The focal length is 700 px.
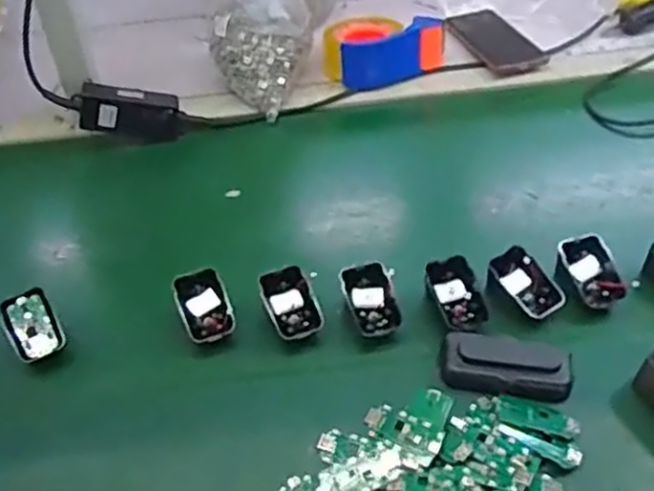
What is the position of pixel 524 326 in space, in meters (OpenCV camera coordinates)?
(0.181, 0.074, 0.660)

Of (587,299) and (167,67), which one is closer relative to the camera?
(587,299)

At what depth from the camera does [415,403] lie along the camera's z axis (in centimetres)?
57.5

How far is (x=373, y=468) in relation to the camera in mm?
551

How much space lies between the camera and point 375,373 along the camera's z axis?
63.9 cm

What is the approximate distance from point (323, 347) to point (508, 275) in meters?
0.19

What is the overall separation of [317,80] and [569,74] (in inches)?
12.73

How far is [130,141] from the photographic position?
84.0 cm

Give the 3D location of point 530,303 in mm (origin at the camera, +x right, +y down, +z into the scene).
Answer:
(187, 53, 660)

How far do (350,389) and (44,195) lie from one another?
45.6 centimetres

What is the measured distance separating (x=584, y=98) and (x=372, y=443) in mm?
558

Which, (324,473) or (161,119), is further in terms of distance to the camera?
(161,119)

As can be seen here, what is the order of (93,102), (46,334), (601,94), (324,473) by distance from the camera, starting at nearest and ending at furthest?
(324,473), (46,334), (93,102), (601,94)

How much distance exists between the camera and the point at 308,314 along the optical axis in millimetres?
647

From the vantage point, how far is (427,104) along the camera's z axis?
2.972 ft

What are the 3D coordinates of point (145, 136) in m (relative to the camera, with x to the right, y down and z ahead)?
(-0.220, -0.133, 0.844)

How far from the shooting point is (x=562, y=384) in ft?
1.94

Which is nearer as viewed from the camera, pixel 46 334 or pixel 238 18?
pixel 46 334

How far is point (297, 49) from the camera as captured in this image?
89.7cm

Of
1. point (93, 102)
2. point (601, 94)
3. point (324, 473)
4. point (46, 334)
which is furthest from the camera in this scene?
point (601, 94)

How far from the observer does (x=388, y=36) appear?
89.7cm

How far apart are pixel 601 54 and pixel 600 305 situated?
44.1cm

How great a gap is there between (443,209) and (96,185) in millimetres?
438
